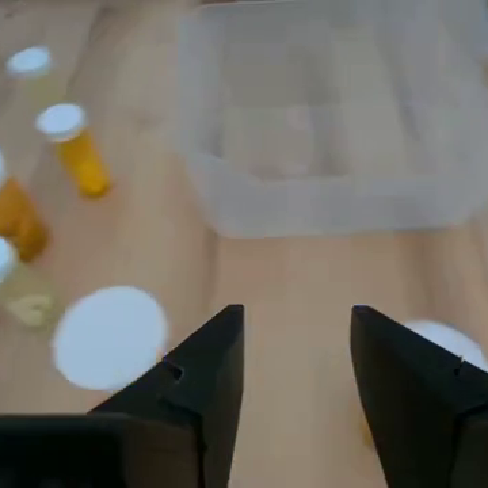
(1) How would the gripper need to translate, in its own coordinates, for its tips to touch the white cap?
A) left 73 millimetres, up 40 millimetres, forward 56 millimetres B) left 73 millimetres, down 40 millimetres, forward 56 millimetres C) right 73 millimetres, up 40 millimetres, forward 56 millimetres D) right 73 millimetres, down 40 millimetres, forward 56 millimetres
Solution: B
